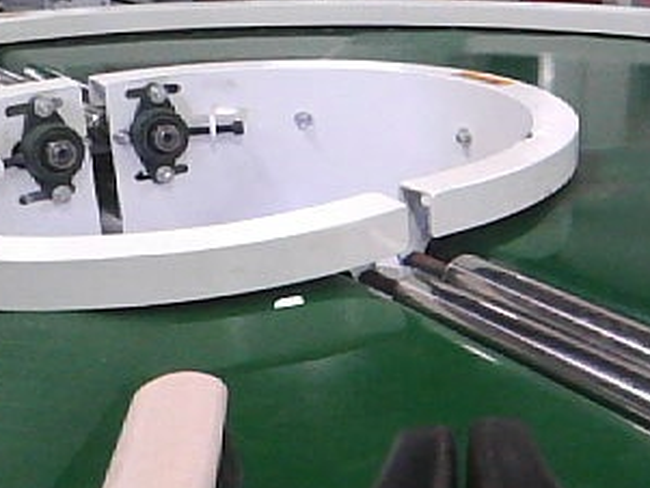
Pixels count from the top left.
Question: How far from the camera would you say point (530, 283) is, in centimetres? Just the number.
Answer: 65.6

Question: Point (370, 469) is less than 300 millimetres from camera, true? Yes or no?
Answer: No

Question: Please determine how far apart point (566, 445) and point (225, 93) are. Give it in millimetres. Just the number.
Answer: 765

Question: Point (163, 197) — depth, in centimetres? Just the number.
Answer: 116.2

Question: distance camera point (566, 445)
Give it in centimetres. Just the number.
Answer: 47.0

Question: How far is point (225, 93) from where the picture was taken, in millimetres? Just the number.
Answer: 1160

